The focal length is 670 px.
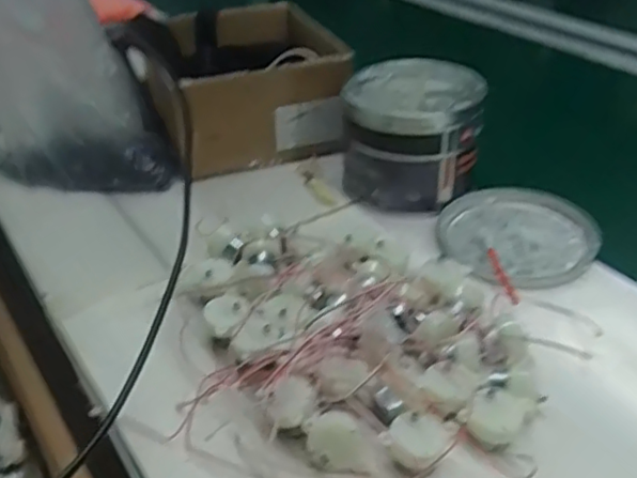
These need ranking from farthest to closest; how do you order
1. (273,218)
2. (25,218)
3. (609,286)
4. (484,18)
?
(484,18), (25,218), (273,218), (609,286)

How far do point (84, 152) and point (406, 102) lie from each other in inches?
12.93

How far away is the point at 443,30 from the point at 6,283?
123.2 centimetres

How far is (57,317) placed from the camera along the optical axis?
1.693ft

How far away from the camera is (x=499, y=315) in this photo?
45.0 cm

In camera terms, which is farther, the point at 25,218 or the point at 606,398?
the point at 25,218

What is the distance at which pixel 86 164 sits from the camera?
676 millimetres

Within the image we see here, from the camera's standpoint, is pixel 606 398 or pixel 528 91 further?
pixel 528 91

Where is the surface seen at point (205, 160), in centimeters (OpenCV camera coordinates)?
(-11.0, -7.6, 64.8)

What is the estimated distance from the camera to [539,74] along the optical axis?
1501 millimetres

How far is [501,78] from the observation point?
1552 millimetres

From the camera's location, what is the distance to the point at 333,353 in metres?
0.420

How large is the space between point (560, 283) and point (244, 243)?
249 mm

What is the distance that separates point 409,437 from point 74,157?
0.471 metres

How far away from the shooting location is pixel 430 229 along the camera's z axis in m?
0.592

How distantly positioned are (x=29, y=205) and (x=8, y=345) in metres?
0.166

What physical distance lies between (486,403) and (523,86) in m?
1.281

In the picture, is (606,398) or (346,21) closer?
(606,398)

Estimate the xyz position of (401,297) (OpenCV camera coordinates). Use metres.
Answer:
(0.059, 0.042, 0.472)

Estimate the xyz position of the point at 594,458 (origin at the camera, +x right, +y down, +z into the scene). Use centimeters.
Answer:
(16.0, 12.7, 38.6)

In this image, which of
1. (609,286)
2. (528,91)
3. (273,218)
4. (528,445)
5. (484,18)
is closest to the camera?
(528,445)

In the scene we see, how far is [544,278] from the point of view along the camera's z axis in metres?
0.524

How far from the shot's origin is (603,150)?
1.592 metres
